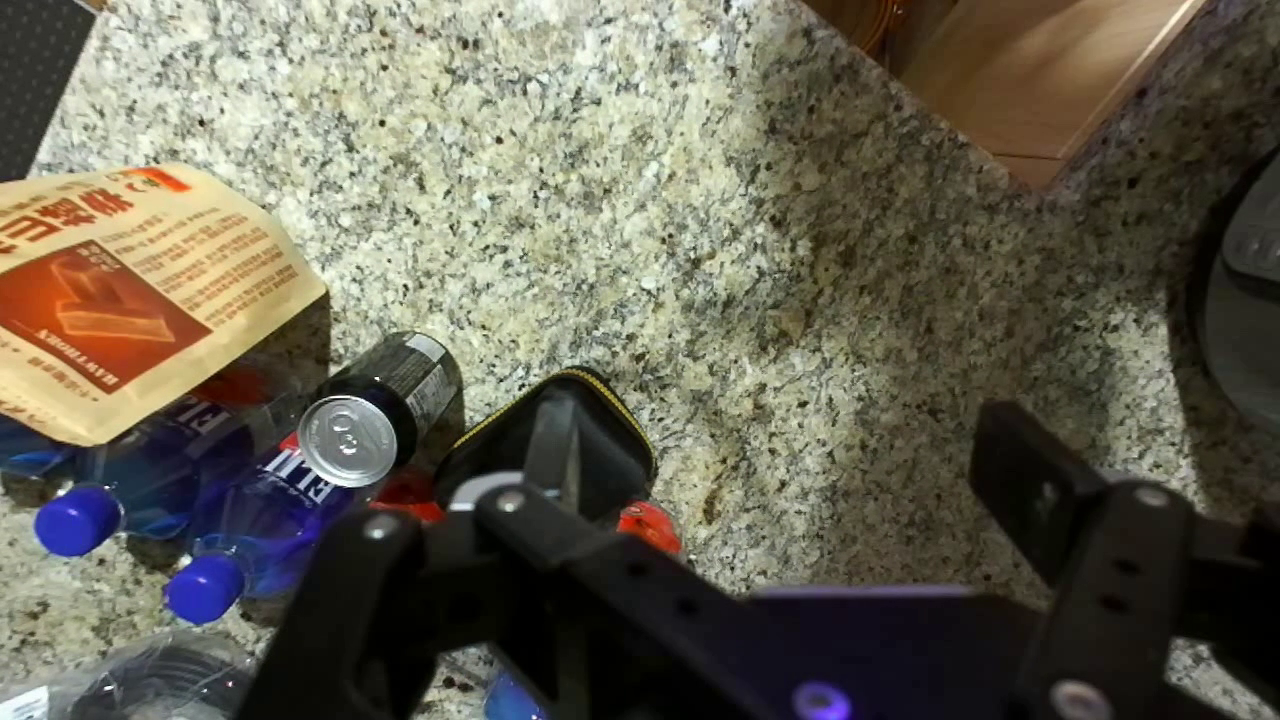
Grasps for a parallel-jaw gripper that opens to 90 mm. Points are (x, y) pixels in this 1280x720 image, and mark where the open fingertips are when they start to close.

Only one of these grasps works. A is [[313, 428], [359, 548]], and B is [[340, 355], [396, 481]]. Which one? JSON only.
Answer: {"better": "B", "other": "finger_hits_object"}

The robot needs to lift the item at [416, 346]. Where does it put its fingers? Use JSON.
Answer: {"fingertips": [[312, 368], [425, 466]]}

